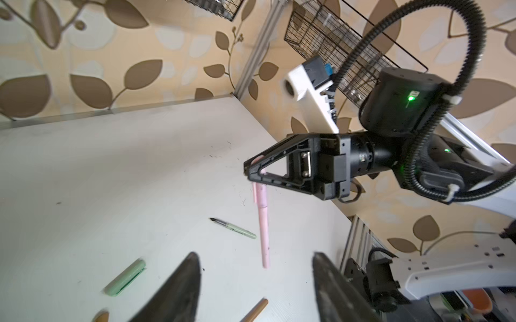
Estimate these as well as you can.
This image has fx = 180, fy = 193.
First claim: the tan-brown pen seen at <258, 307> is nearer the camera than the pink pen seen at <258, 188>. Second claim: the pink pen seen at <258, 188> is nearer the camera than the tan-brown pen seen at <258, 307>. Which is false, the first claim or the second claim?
the first claim
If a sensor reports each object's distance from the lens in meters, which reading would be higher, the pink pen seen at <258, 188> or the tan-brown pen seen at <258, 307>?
the tan-brown pen
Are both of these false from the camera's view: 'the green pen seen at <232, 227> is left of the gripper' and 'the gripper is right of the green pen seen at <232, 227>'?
no
